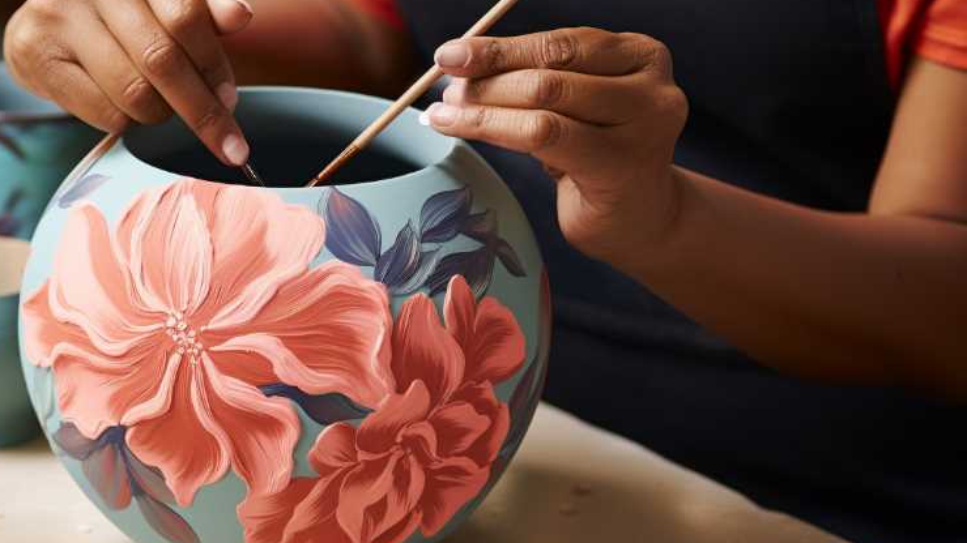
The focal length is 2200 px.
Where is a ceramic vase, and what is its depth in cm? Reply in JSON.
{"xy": [285, 343], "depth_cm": 93.9}
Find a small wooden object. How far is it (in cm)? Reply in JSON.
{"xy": [430, 77], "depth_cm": 99.7}
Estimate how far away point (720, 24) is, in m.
1.250
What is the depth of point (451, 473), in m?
0.984
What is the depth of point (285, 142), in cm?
110.3
